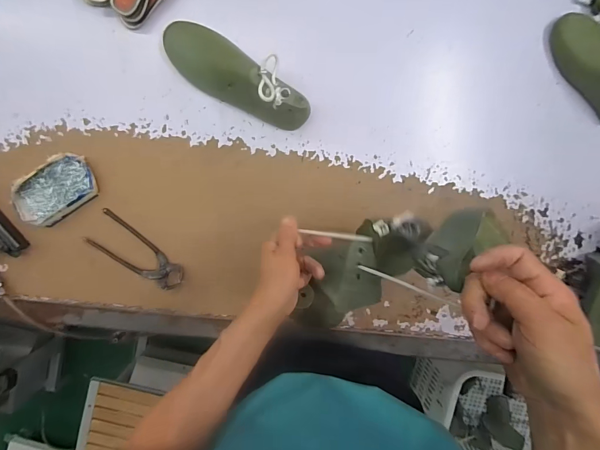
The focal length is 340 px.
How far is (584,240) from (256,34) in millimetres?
638

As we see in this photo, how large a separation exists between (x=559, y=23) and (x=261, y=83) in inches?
18.90

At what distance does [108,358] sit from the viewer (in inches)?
53.97

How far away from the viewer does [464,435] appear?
136.0cm

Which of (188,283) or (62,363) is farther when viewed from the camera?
(62,363)

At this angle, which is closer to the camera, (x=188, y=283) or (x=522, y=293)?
(x=522, y=293)

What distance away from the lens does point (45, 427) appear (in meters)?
1.184

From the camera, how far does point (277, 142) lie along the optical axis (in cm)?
55.6

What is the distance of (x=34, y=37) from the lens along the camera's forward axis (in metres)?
0.513

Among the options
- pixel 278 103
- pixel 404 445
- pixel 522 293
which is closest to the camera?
pixel 522 293

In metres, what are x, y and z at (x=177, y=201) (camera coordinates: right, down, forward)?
(-0.211, -0.040, 0.565)

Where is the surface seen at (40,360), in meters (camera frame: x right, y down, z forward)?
(-0.909, 0.471, 1.123)

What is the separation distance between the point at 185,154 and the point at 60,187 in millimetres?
208

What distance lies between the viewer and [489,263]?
10.51 inches

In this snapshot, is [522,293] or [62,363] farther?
[62,363]

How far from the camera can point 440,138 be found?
576mm

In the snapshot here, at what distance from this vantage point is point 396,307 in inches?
23.29

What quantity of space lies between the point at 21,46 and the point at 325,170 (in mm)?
526

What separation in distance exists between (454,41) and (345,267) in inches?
16.22

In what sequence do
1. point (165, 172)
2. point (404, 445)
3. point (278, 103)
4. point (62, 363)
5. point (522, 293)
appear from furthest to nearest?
1. point (62, 363)
2. point (165, 172)
3. point (278, 103)
4. point (404, 445)
5. point (522, 293)

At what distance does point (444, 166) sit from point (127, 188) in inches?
20.56

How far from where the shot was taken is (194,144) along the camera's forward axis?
548mm

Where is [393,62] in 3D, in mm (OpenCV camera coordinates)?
(147, -263, 561)
